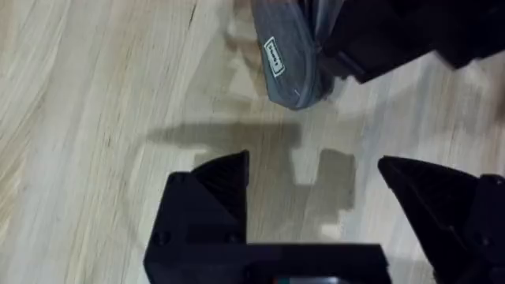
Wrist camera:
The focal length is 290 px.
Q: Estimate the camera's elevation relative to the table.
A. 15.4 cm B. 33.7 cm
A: B
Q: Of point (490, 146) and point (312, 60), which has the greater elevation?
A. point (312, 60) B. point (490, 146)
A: A
